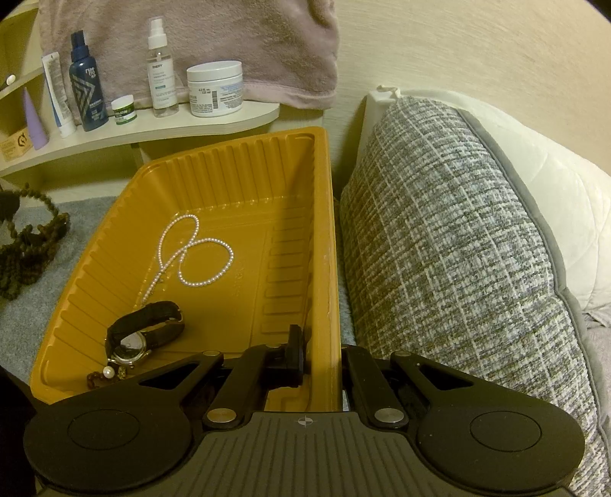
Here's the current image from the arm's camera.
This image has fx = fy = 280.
Q: Where along the depth axis is the point at column 116, row 180, counting from the camera? Measure in cm.
A: Its depth is about 35.5 centimeters.
Q: Let me know the depth of the point at column 379, row 241. Measure in cm.
A: About 20.7 centimeters from the camera.
Q: Is the point at column 78, row 166 in front of the point at column 429, row 266, as seen from the camera? Reply YES or NO.
A: NO
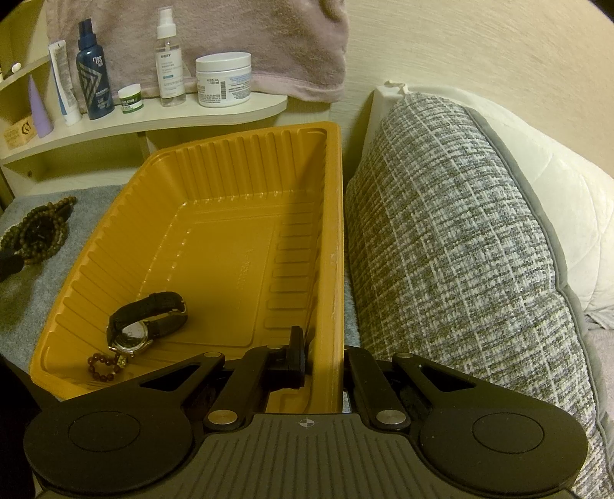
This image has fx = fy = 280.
Q: Where along the depth axis is the point at column 212, row 47, counting from the camera? Measure in cm.
A: Its depth is about 25.3 centimeters.
Q: Let me know the depth of the point at column 367, row 324. Measure in cm.
A: About 21.1 centimeters from the camera.
Q: Is the point at column 179, row 188 in front of the point at column 349, row 354, as seen from the camera? Reply YES or NO.
A: NO
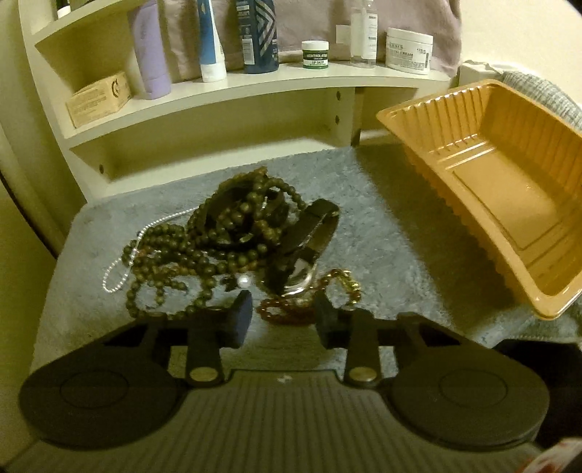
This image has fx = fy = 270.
Q: Where along the depth axis is the point at column 397, row 442, counting from the camera? Measure in cm.
A: Its depth is about 3.6 centimeters.
Q: Let me know the depth of the point at column 365, row 279. Measure in cm.
A: About 18.3 centimeters from the camera.
Q: Is the point at column 154, row 47 in front of the point at column 358, row 298, as seen from the camera? Reply YES or NO.
A: NO
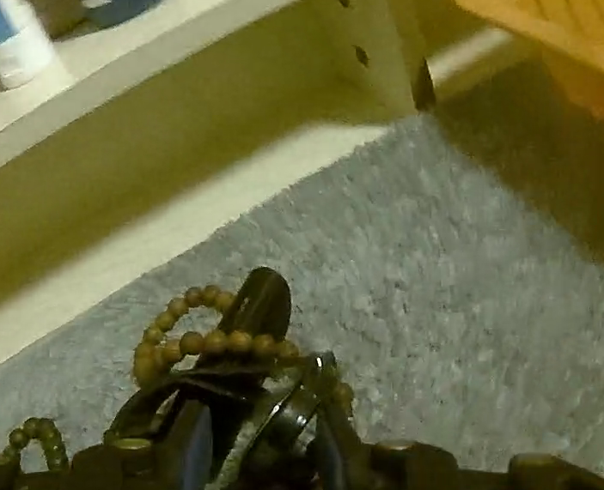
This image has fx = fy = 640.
Q: Where along the depth axis is the point at column 29, row 353, counting from the camera? Measure in cm.
A: Its depth is about 26.2 centimeters.
Q: Let me know the depth of the point at column 587, row 115. Measure in cm.
A: About 25.2 centimeters from the camera.
Q: Is the point at column 411, row 102 in front of the point at column 557, row 441, as seen from the camera? Reply YES or NO.
A: NO
